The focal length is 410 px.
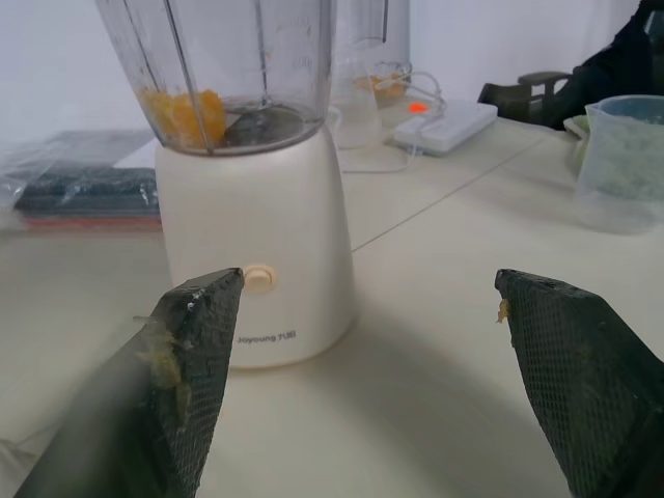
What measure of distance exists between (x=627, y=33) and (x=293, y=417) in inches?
39.52

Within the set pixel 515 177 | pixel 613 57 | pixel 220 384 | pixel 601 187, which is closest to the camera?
pixel 220 384

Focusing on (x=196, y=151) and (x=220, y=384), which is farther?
(x=196, y=151)

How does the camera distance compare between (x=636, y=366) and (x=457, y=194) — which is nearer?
(x=636, y=366)

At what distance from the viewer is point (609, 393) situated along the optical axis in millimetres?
61

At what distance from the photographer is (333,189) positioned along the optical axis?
0.257m

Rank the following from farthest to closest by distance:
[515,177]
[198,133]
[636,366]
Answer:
[515,177]
[198,133]
[636,366]

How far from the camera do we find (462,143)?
59.3 cm

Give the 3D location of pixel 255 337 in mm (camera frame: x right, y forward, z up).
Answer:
(-48, 260, -56)

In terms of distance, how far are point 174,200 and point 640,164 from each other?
40.3cm

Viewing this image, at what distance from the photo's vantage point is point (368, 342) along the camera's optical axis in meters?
0.297

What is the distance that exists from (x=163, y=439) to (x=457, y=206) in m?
0.432

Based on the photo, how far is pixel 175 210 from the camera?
9.06 inches

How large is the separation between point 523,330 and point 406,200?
38.6 cm

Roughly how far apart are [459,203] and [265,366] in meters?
0.293

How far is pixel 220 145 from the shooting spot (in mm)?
214

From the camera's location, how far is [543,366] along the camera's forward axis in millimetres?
79

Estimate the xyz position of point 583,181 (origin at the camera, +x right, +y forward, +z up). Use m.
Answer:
(0.261, 0.418, 0.071)

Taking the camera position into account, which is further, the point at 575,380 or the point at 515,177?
the point at 515,177

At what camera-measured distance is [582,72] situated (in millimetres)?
898

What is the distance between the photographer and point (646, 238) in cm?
38.5

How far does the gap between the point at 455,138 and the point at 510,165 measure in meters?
0.084

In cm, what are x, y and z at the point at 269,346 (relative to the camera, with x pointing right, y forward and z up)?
(-4.0, 26.4, -6.2)
